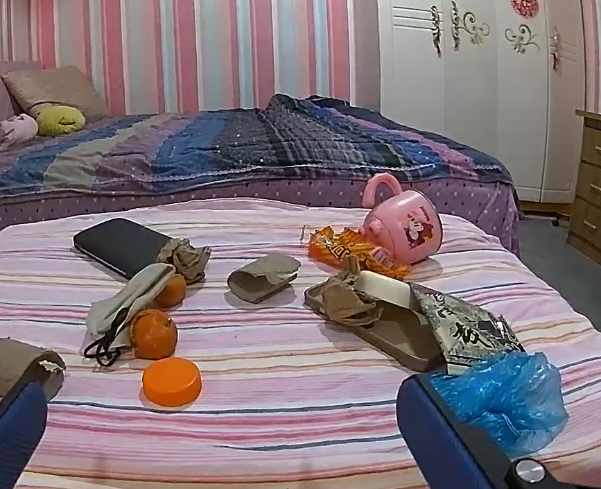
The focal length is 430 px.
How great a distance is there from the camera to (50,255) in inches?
17.73

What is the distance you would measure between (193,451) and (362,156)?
0.96m

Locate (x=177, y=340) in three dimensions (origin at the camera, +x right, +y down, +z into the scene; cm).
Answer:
(-9.6, 7.7, 32.4)

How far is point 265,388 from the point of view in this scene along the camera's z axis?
0.905 ft

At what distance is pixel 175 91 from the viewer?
9.024 ft

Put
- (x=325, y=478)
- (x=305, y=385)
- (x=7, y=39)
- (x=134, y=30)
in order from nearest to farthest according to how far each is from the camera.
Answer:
(x=325, y=478)
(x=305, y=385)
(x=7, y=39)
(x=134, y=30)

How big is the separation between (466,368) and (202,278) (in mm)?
272

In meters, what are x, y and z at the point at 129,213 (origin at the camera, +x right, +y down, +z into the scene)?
(-0.239, -0.046, 0.571)

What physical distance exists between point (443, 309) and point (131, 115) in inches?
105.13

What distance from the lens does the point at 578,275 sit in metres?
1.71

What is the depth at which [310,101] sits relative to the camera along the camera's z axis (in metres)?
2.76

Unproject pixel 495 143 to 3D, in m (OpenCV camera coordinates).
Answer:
(1.245, -0.629, 2.454)

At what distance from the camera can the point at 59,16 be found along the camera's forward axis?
2.43 metres

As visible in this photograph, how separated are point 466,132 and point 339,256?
2304mm

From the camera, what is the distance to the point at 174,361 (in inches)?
10.94

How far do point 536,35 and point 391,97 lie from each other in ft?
3.87

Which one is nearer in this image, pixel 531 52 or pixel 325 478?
pixel 325 478

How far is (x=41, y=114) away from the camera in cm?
176.9

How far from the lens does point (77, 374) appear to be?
27.0cm

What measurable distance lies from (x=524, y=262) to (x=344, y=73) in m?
1.76

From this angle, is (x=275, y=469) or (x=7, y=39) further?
(x=7, y=39)

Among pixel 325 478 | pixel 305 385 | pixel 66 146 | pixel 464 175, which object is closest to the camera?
pixel 325 478

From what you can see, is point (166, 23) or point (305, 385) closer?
point (305, 385)
